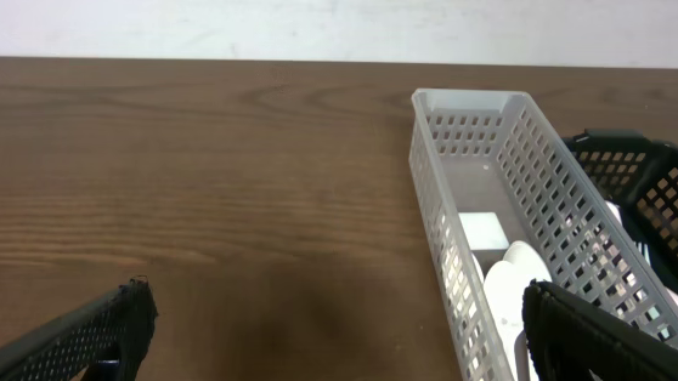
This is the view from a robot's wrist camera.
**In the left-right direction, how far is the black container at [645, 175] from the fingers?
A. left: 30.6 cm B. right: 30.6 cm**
B. right: 30.6 cm

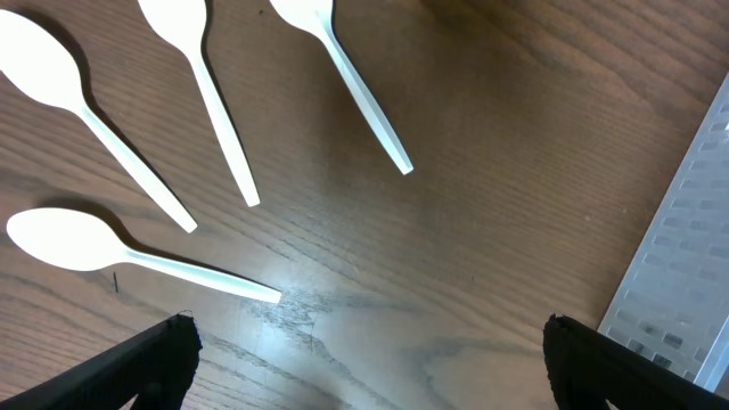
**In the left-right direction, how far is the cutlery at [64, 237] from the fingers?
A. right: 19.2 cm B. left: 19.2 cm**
B. left: 19.2 cm

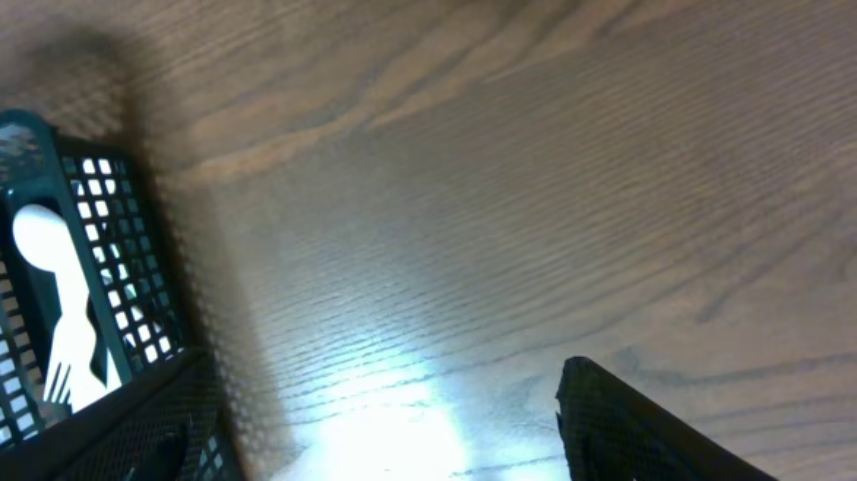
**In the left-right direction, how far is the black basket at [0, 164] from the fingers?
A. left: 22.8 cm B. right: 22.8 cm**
A. left: 22.8 cm

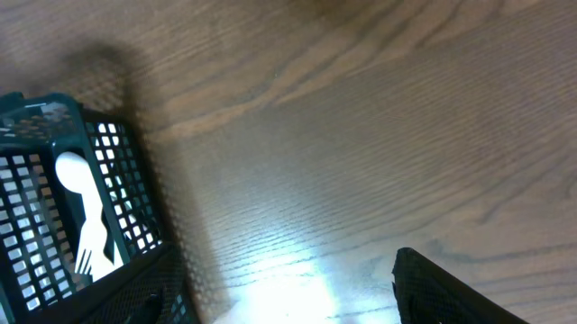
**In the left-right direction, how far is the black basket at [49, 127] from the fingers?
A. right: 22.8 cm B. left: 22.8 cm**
B. left: 22.8 cm

